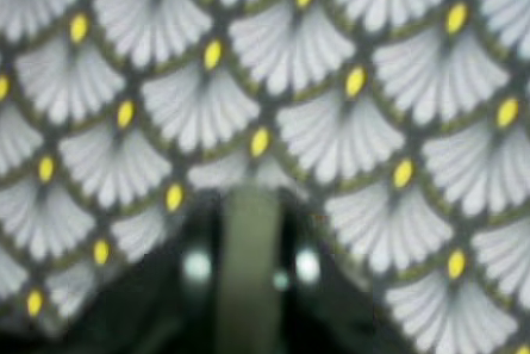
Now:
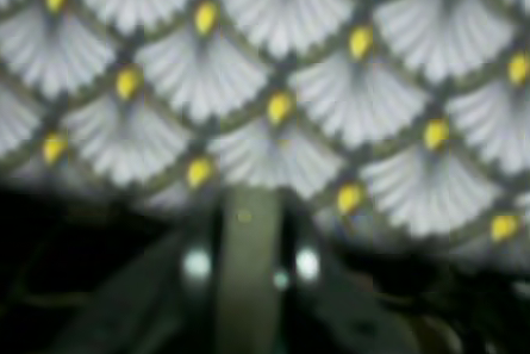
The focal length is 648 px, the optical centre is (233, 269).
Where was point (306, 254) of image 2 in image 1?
on the gripper
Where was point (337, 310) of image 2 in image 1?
on the gripper
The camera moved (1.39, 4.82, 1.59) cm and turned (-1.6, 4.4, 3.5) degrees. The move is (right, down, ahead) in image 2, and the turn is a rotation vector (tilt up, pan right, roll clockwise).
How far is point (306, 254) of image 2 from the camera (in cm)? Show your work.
Match in image 1: it moves with the camera, so can't triangulate
Depth ≈ 10.0 cm
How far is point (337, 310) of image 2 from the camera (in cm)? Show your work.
Match in image 1: it moves with the camera, so can't triangulate
Depth ≈ 9.0 cm
